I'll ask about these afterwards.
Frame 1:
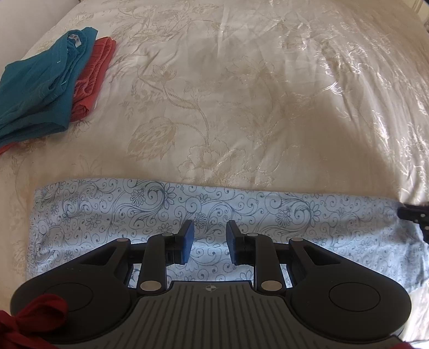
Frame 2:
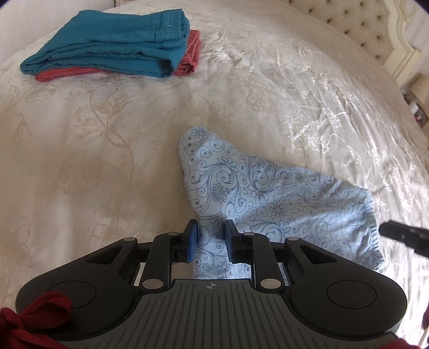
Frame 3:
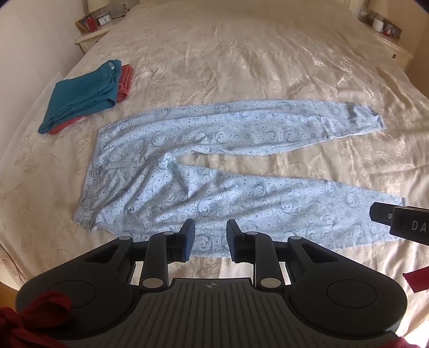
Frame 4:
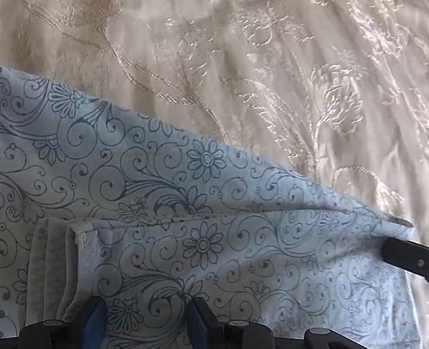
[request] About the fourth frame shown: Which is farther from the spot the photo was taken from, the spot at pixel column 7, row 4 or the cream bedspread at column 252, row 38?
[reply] the cream bedspread at column 252, row 38
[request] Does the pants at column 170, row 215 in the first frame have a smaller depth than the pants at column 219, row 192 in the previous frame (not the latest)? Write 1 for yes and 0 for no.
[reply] 1
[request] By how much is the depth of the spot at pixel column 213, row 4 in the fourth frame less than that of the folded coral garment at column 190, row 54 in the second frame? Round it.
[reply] 9 cm
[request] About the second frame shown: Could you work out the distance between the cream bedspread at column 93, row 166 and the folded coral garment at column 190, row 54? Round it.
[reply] 28 cm
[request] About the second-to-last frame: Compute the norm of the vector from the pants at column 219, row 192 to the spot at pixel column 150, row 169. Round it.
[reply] 15 cm
